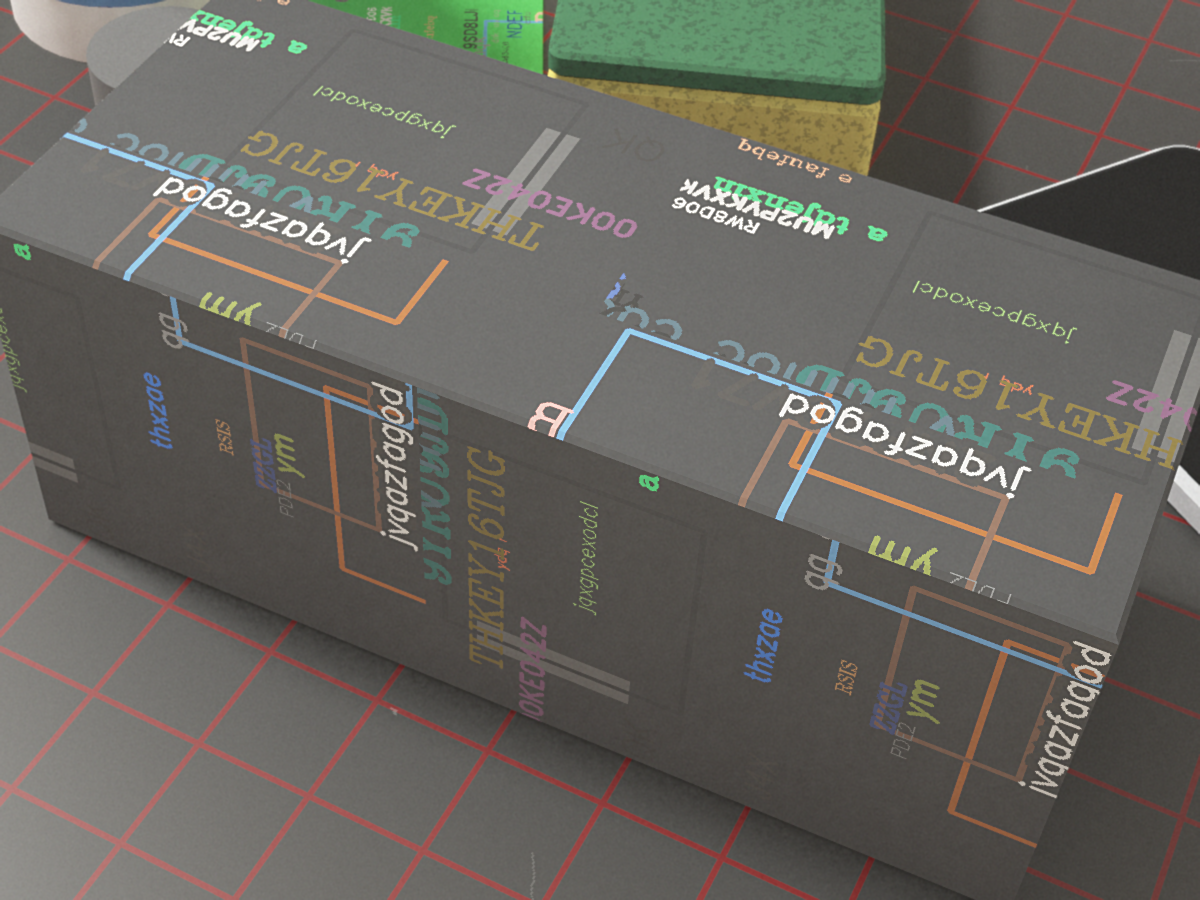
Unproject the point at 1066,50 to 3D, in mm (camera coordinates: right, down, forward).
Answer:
(108, -92, 435)

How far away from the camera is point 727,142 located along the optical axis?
0.296m

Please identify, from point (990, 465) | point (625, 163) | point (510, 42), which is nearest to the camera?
point (990, 465)

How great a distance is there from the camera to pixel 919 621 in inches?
9.69

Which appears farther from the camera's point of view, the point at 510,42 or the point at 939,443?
the point at 510,42

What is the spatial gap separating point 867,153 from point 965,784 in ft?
0.520

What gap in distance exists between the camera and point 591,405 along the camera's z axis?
25.6 cm

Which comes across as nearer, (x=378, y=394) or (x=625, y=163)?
(x=378, y=394)

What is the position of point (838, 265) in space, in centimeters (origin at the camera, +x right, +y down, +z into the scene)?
(3.5, -2.7, 27.7)

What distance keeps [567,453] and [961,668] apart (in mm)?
60

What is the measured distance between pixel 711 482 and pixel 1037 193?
168 millimetres

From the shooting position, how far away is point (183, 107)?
296 mm

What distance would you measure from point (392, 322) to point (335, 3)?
0.191m

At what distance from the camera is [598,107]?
301 millimetres

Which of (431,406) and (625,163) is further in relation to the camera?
(625,163)

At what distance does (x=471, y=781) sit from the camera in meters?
0.295

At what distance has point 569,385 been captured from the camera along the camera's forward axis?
25.8cm

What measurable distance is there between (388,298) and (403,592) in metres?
0.051

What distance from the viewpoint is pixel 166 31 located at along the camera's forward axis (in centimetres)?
38.6

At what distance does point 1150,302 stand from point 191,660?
0.161m

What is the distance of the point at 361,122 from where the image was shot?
0.969 ft

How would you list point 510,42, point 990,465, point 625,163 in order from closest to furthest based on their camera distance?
point 990,465
point 625,163
point 510,42

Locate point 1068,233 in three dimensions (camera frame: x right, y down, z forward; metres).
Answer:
(0.094, -0.043, 0.378)
